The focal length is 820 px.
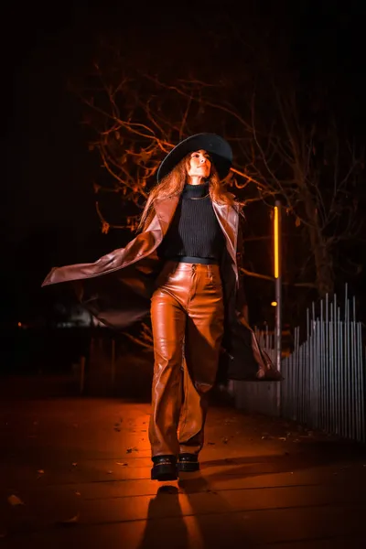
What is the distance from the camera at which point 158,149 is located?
43.0ft

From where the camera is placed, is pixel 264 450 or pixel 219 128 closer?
pixel 264 450

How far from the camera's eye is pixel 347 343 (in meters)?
7.60

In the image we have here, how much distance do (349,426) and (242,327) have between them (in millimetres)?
2259

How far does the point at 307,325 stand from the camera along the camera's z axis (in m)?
8.62

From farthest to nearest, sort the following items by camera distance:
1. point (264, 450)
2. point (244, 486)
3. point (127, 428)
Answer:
point (127, 428) → point (264, 450) → point (244, 486)

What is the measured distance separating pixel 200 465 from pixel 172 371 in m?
0.99

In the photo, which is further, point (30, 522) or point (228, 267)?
point (228, 267)

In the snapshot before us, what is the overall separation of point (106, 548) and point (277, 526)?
0.93 meters

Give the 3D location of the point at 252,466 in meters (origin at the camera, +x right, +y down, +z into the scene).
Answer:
(0.50, 1.37, 5.90)

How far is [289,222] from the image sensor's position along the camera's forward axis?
50.1ft

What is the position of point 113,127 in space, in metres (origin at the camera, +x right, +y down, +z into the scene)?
(-1.07, -2.27, 12.75)

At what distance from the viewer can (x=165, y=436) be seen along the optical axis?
203 inches

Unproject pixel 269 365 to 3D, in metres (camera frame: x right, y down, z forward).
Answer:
(0.61, 0.65, 5.86)

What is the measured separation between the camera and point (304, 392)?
337 inches

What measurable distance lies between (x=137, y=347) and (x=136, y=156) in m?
18.9

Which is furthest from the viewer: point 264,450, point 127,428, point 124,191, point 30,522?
point 124,191

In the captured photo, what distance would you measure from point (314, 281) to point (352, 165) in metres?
3.21

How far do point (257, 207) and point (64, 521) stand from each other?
12244 millimetres

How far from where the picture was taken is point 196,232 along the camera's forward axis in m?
5.56

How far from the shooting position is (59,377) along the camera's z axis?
21.2 meters

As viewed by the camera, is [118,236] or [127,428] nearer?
[127,428]

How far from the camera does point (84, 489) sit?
516 cm
